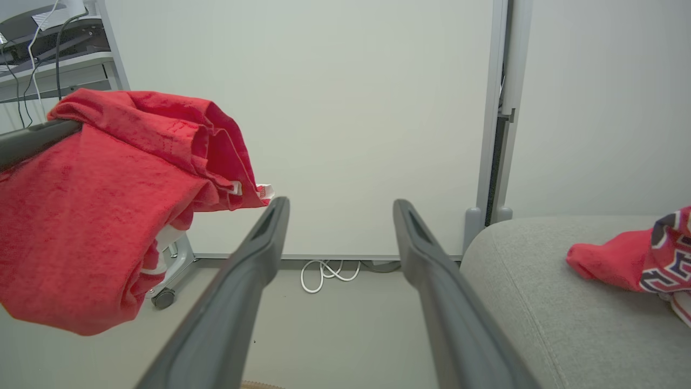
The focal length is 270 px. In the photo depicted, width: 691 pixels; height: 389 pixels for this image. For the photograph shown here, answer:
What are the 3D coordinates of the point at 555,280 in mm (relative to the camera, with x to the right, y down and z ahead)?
(258, 104, 311)

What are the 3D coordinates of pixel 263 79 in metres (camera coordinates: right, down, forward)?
(-0.205, -0.295, 0.672)

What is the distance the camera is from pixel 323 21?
1.969 feet

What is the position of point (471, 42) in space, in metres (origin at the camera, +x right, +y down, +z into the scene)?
(0.284, -0.337, 0.573)

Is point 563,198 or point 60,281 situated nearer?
point 60,281

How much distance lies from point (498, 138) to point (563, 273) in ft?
1.414

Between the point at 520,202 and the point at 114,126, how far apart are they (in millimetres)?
830

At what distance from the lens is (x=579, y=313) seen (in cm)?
26.3

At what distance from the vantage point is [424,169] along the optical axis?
70.5 cm

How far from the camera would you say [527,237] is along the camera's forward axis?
1.315 feet

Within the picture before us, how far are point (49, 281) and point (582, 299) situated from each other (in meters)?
0.453

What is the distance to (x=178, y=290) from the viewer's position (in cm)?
89.1

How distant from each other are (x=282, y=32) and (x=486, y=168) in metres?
0.615

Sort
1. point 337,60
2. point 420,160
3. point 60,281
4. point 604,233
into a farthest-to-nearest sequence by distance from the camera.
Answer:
point 420,160 → point 337,60 → point 604,233 → point 60,281

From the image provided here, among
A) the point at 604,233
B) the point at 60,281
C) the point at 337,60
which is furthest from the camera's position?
the point at 337,60

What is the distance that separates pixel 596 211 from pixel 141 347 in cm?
127.7

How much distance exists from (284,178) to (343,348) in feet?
1.572

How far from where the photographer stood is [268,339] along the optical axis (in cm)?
68.2

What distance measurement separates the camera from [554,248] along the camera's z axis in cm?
36.0

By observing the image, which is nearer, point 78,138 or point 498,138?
point 78,138

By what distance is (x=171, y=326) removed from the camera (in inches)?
29.59

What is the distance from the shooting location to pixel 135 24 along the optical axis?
664mm

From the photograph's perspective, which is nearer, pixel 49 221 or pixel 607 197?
pixel 49 221
